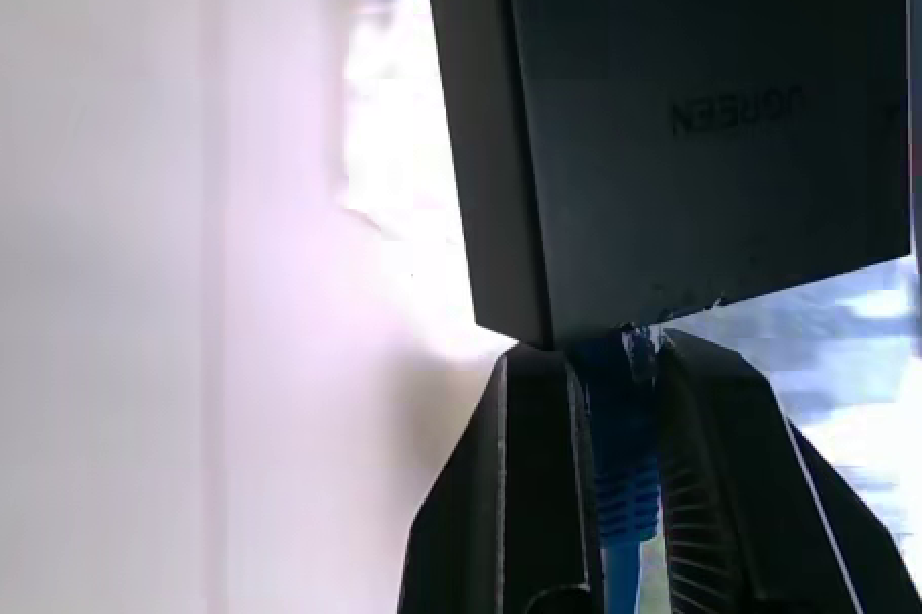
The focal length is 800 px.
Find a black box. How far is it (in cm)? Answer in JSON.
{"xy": [673, 78], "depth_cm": 9.1}
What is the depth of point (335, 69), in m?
0.37
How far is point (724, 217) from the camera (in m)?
0.10
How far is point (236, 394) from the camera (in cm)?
28.3
